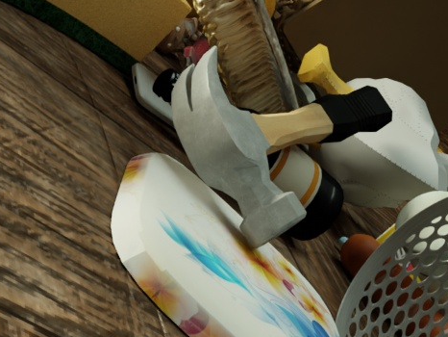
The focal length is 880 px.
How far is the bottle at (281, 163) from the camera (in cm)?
69.2
